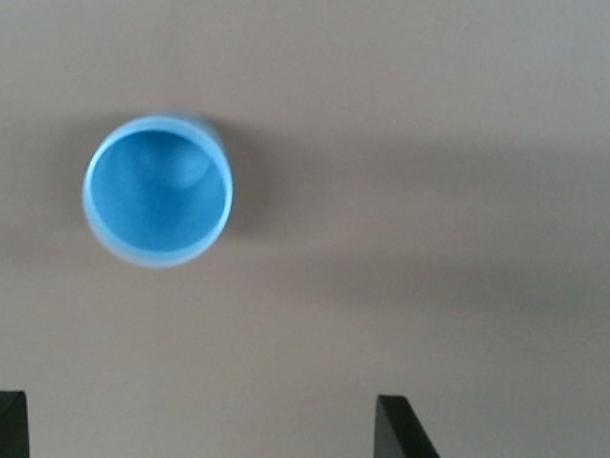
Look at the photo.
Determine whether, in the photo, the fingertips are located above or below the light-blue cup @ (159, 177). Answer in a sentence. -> In the photo, the fingertips are below the light-blue cup @ (159, 177).
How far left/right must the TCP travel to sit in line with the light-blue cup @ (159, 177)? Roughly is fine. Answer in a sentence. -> The horizontal offset in the image from the tool tip to the light-blue cup @ (159, 177) is 0.05 metres left.
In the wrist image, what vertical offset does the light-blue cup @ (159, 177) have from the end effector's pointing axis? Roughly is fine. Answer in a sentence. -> Seen from the wrist camera, the light-blue cup @ (159, 177) sits off the gripper axis vertically, at 0.04 metres up.
